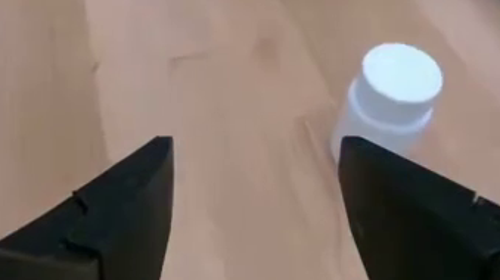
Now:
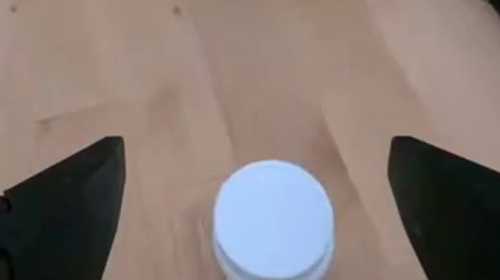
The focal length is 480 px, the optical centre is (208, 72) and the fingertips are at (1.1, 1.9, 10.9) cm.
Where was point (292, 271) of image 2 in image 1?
[419, 95]
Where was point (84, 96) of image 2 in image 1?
[202, 43]
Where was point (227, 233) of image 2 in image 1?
[374, 76]
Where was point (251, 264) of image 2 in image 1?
[391, 90]
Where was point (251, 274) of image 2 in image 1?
[389, 99]
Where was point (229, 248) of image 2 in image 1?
[376, 82]
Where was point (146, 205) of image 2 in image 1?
[265, 114]
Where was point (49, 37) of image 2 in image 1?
[164, 4]
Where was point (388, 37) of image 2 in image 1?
[429, 14]
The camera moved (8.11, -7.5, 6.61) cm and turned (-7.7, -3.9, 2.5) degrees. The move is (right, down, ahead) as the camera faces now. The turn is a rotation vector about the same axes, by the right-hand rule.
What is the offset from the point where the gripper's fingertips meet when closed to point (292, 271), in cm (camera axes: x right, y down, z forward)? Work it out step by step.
In image 1: (419, 95)
Lens distortion: small
Corrected for the turn = (419, 95) rotated by (7.7, 3.9, -2.5) degrees = (460, 20)
Parallax in y = 20 - 271 = -251 px
Pixels from centre = 20 - 72 = -52 px
Depth = (focal length × move down - pixels from centre × move ahead) / parallax = (480 × (-7.5) - (-52) × 6.61) / (-251) = (-3600 - (-343.72)) / (-251) = -3256.28 / (-251) = 13.0 cm
Right of the camera = (x - centre x) × depth / focal length = (292 - 208) × 13.0 / 480 = 2.3 cm
Down from the camera = (y - centre y) × depth / focal length = (271 - 72) × 13.0 / 480 = 5.4 cm
Offset = (right, down, depth) - fingertips = (2.3, 5.4, 13.0) - (1.1, 1.9, 10.9) = (1.2, 3.5, 2.1) cm
Would the fingertips close on that exact spot? no
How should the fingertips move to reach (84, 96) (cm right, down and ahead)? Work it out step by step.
In image 1: (202, 43)
Lens distortion: small
Corrected for the turn = (202, 43) rotated by (7.7, 3.9, -2.5) degrees = (232, -23)
Parallax in x = 232 - 84 = 148 px
Pixels from centre = 232 - 208 = 24 px
Depth = (focal length × move right - pixels from centre × move ahead) / parallax = (480 × 8.11 - 24 × 6.61) / 148 = (3892.8 - 158.64) / 148 = 3734.16 / 148 = 25.2 cm
Right of the camera = (x - centre x) × depth / focal length = (84 - 208) × 25.2 / 480 = -6.5 cm
Down from the camera = (y - centre y) × depth / focal length = (96 - 72) × 25.2 / 480 = 1.3 cm
Offset = (right, down, depth) - fingertips = (-6.5, 1.3, 25.2) - (1.1, 1.9, 10.9) = (-7.6, -0.6, 14.3) cm
Would the fingertips close on that exact spot? no
